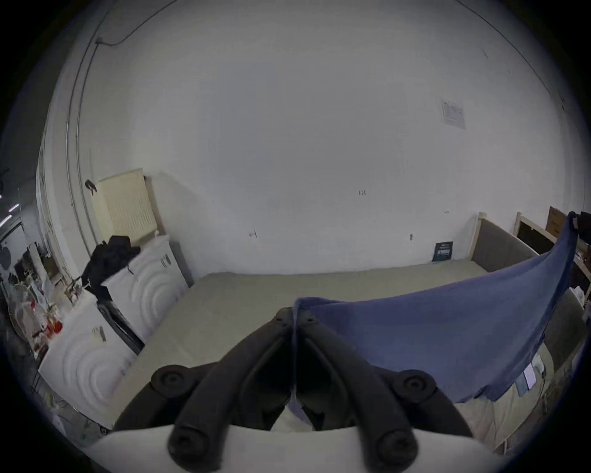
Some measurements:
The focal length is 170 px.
(1) Distance of the surface at (245,198) from camera < 49 centimeters?
Solution: No
(2) For this image, determine the depth of the surface at (358,196). Tell me briefly.
Solution: 87.7 centimeters, roughly.
(3) How far does the camera sit from the surface at (404,211)? Tell me briefly.
Solution: Depth: 88.1 centimeters.
(4) For this image, determine the depth of the surface at (240,153). Answer in a sentence.
Solution: That's 83.4 centimeters.
(5) What's the camera depth reading for the surface at (180,294)? Tell me briefly.
Solution: 101.5 centimeters from the camera.
